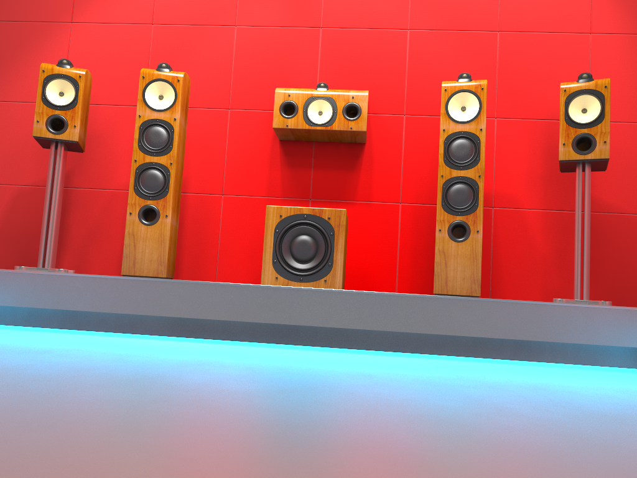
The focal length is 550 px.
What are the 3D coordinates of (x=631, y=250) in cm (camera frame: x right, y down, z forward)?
(166, 6, 292)

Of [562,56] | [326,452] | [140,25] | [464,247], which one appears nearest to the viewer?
[326,452]

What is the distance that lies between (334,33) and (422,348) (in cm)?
186

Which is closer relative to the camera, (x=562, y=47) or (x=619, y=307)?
(x=619, y=307)

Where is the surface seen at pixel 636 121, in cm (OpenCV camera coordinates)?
(172, -63, 298)

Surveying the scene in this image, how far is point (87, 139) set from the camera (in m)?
3.22

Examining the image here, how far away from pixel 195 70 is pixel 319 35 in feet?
2.46

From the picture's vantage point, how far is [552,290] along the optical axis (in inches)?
115

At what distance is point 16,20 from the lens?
3.33 metres

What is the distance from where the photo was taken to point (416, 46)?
312cm

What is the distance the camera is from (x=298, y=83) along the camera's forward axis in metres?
3.15

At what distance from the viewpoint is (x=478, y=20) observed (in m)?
3.11

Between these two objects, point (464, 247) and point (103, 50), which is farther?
point (103, 50)

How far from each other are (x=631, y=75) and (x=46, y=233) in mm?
3161

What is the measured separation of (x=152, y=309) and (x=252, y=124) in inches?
52.1

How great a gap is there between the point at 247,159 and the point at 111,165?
802 mm

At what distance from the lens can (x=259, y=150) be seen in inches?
123

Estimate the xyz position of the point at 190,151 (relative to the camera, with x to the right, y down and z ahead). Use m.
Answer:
(-0.74, -0.50, 3.16)

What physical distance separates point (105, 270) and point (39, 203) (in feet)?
1.85

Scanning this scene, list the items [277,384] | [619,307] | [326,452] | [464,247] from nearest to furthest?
[326,452]
[277,384]
[619,307]
[464,247]

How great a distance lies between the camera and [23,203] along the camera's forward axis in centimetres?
321

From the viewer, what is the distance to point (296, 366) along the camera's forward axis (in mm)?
1732

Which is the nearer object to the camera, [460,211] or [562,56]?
[460,211]
